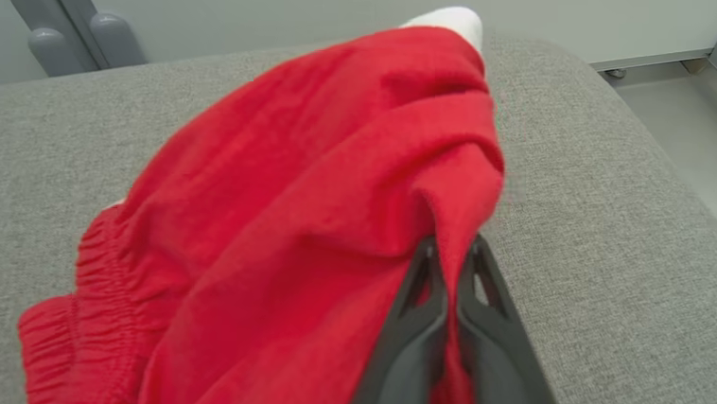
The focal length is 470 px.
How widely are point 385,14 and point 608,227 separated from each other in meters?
0.499

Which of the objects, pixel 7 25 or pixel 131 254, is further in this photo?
pixel 7 25

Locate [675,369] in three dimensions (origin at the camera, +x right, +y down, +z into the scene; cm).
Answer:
(11.4, 6.1, 15.0)

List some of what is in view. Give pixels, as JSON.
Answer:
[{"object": "garment", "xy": [283, 229]}]

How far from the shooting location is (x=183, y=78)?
256mm

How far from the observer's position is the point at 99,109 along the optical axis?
0.254m

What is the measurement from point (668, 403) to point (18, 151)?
29.6 cm

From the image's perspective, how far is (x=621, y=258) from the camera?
0.178 meters

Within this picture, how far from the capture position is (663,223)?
7.43 inches

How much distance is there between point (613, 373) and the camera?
151mm

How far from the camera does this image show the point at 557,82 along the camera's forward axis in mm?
246

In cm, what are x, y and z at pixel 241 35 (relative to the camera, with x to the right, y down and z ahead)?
(-14.2, -20.7, 60.9)

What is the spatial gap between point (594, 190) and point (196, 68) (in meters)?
0.209

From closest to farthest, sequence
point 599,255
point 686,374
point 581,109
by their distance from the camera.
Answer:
point 686,374, point 599,255, point 581,109

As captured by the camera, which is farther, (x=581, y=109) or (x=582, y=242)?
(x=581, y=109)

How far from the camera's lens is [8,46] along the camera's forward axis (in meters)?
0.563

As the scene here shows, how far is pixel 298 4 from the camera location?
58.5 centimetres

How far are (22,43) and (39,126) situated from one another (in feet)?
1.317
